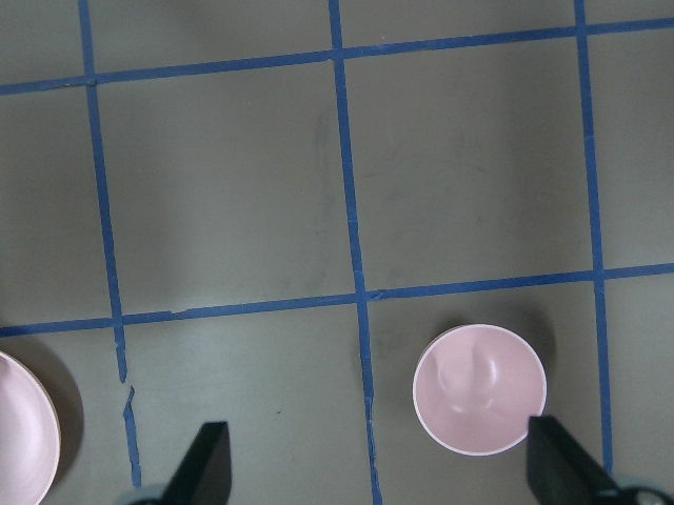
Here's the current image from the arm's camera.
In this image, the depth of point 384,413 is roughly 49 centimeters.
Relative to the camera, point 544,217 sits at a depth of 48 centimeters.
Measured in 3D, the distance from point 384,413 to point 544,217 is 25 centimeters.
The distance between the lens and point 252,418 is 49 centimeters.
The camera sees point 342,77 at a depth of 47 centimeters.
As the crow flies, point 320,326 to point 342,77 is 24 centimeters.
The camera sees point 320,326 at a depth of 49 centimeters.
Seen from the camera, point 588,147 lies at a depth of 47 centimeters.
